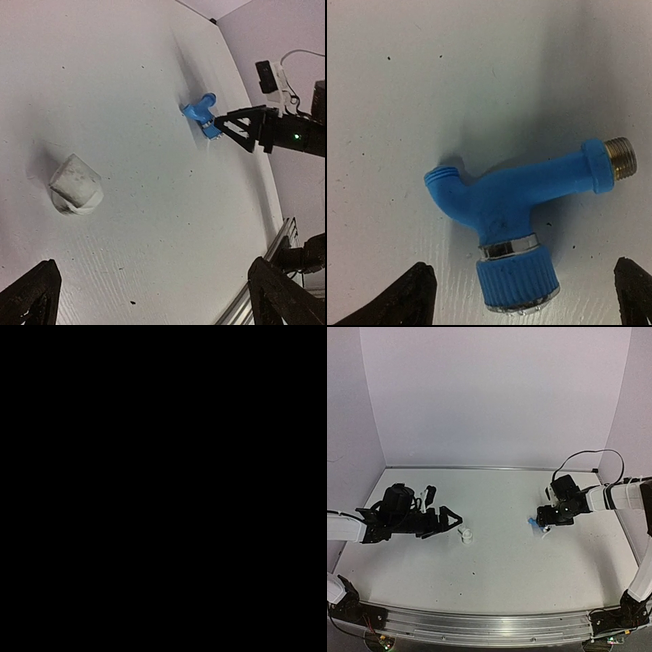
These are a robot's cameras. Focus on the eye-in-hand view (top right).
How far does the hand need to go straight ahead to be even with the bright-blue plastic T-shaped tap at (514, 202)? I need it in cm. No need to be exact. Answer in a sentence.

Along the gripper's pointing direction, the bright-blue plastic T-shaped tap at (514, 202) lies ahead of the fingertips by 3 cm.

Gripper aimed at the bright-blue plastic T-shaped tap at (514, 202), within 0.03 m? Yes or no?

Yes.

